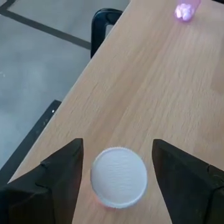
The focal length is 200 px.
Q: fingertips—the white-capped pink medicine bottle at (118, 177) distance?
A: About 2.4 cm.
